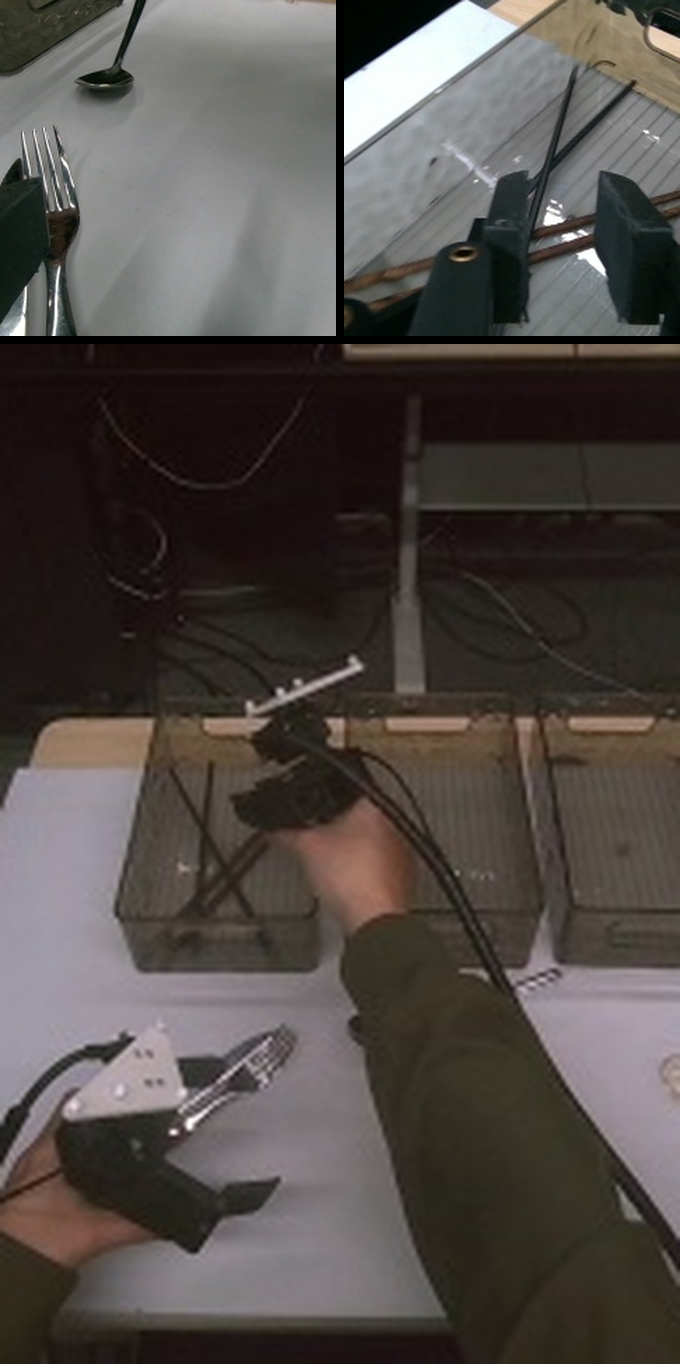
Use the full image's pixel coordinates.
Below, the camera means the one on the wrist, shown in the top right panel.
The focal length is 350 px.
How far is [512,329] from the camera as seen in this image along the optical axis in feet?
0.598

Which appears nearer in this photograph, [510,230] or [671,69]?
[510,230]

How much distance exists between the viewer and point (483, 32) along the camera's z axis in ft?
1.047

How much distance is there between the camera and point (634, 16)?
229mm

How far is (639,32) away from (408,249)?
209 millimetres

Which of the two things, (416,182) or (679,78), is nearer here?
(416,182)

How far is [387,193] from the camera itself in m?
0.195

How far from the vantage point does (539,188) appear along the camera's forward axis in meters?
0.221

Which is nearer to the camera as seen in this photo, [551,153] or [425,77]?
[551,153]

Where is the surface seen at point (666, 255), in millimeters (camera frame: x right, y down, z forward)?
(32, 18, 70)

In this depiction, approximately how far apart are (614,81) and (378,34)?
10.79 inches

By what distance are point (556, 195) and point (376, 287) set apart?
0.119m

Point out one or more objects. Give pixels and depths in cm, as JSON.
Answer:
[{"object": "bin", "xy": [389, 164], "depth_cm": 18.4}]

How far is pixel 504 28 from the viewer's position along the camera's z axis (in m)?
0.318

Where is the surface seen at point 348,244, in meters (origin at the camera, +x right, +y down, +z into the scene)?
(-0.090, 0.042, 0.195)

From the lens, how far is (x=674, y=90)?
24.1 centimetres

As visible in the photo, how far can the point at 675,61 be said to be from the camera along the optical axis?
22.9 cm
